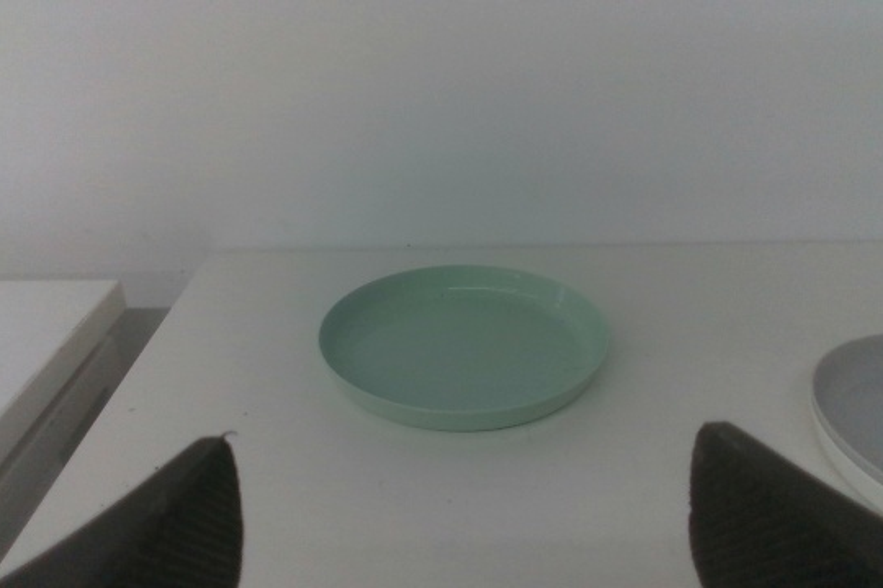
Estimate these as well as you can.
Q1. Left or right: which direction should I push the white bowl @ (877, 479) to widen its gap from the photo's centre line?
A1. right

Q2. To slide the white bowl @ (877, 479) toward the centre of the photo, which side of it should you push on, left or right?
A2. right

